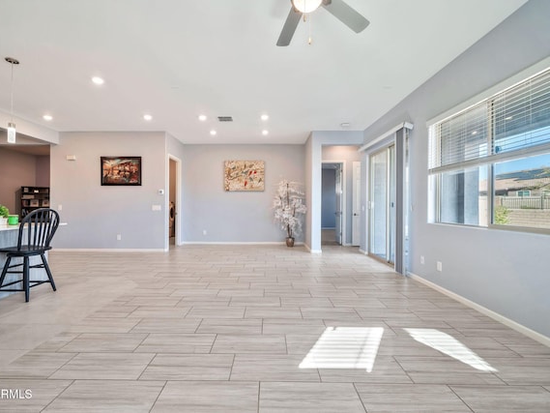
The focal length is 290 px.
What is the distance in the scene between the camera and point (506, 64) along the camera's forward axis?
2.74 m

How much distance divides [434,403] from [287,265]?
148 inches

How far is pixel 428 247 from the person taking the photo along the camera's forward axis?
406 cm

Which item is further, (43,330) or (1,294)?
(1,294)

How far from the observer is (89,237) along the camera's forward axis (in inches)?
269

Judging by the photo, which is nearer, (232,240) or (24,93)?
(24,93)

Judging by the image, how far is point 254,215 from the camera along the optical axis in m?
8.12

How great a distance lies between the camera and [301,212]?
7.80 m

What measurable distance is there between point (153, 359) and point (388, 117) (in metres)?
5.26

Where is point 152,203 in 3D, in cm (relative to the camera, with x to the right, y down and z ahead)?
(-297, -7, 687)

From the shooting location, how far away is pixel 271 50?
323 cm

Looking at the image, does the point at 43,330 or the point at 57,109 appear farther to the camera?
the point at 57,109

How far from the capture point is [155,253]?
653cm

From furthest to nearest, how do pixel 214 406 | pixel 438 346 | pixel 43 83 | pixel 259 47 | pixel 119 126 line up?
pixel 119 126, pixel 43 83, pixel 259 47, pixel 438 346, pixel 214 406

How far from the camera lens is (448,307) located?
3.17 meters

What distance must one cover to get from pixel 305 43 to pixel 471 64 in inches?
72.9

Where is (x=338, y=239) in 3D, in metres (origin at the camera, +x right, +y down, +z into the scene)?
(1.89, 0.98, 8.52)

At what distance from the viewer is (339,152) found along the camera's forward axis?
26.9 feet

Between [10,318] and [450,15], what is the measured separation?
16.8 ft

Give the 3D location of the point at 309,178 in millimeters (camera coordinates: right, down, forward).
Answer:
(845, -686, 7000)

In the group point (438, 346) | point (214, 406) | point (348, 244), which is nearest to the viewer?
point (214, 406)

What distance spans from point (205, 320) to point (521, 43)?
3.83m

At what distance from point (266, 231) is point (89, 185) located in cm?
459
